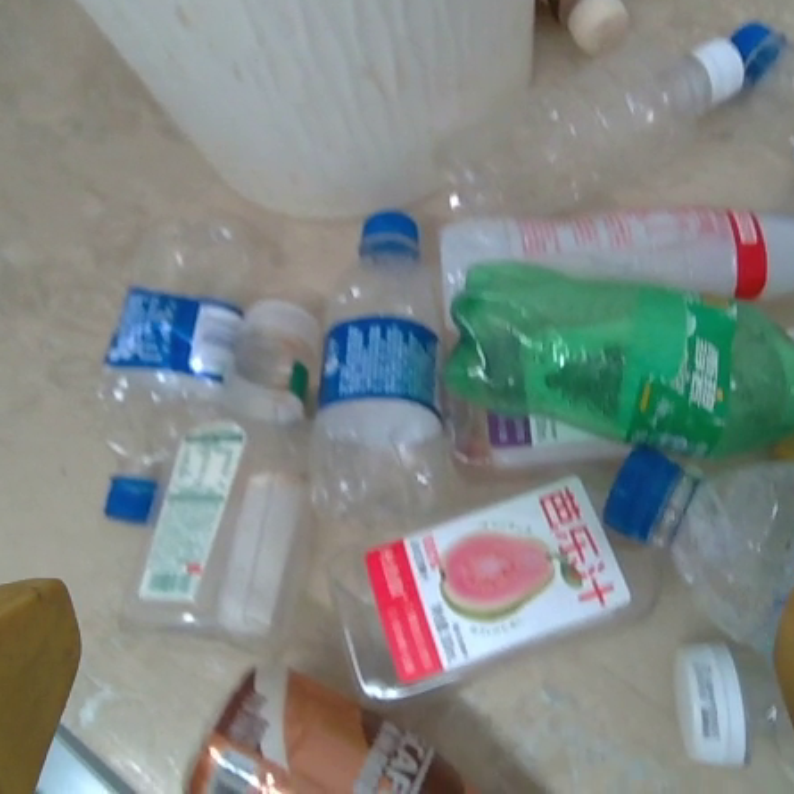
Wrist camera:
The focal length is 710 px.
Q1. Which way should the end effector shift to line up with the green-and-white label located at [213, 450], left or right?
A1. Left.

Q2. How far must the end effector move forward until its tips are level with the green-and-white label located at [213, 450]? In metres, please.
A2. 0.181 metres.

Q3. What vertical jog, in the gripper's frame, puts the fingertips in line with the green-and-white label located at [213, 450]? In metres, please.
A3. Down: 0.096 metres.

